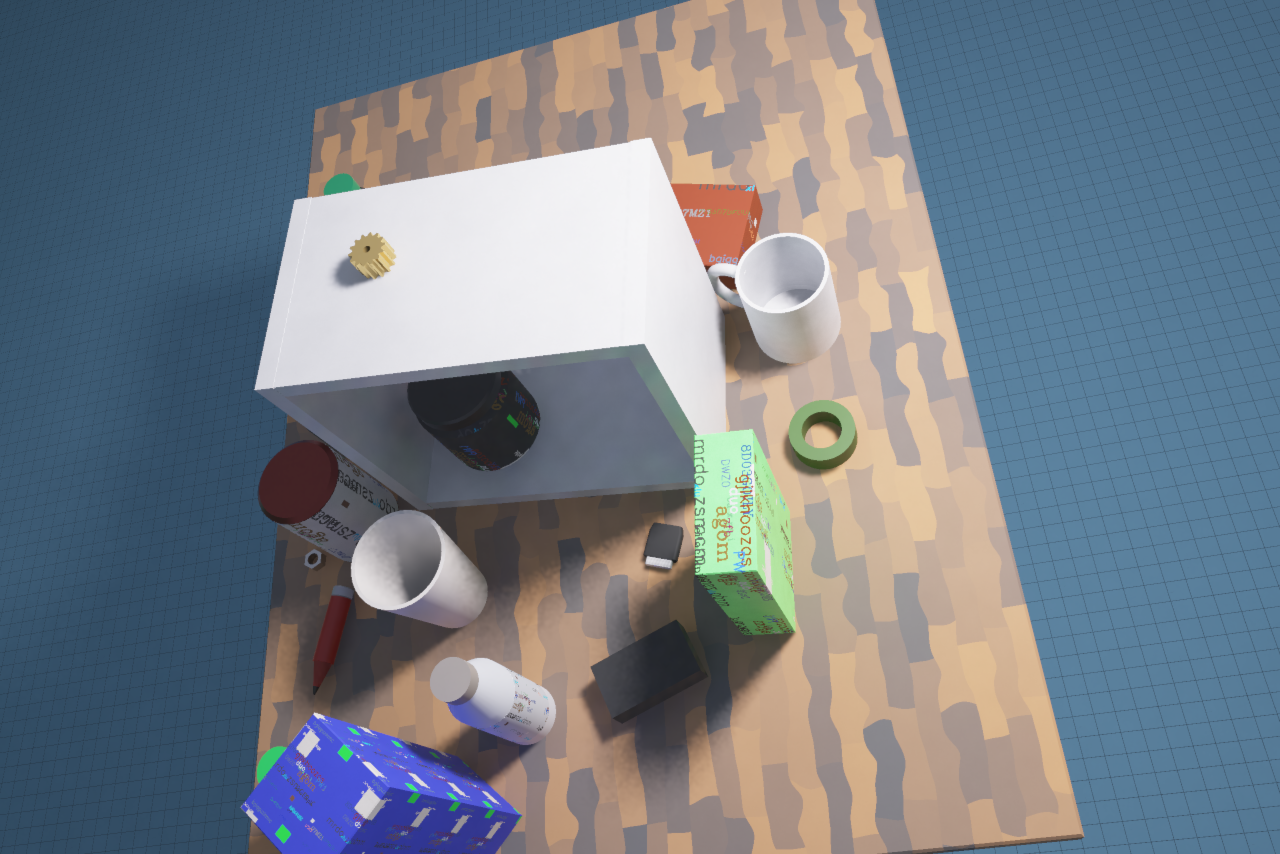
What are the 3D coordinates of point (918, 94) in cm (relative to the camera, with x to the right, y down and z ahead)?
(54.4, -64.9, 199.8)

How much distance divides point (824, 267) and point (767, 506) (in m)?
0.23

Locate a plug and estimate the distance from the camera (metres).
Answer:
(663, 545), 0.825 metres

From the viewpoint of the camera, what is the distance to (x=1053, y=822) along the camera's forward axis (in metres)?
0.68

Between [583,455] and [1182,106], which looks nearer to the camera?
[583,455]

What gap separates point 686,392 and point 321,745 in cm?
33.3

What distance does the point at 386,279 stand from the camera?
2.342ft

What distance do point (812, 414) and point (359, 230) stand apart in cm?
37.6

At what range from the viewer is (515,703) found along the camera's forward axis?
2.398 ft

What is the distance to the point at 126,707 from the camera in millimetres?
1927

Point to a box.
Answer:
(375, 797)

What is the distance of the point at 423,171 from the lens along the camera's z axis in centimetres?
109.1

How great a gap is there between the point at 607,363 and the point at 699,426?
0.17 meters

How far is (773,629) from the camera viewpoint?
2.515 ft

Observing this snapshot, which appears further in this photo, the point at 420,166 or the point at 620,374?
the point at 420,166

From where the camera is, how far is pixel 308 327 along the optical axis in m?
0.72

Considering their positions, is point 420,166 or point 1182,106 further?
point 1182,106

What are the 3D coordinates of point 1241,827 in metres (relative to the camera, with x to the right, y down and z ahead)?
(0.796, 0.530, 1.355)

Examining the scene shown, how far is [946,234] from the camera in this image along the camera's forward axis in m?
1.85
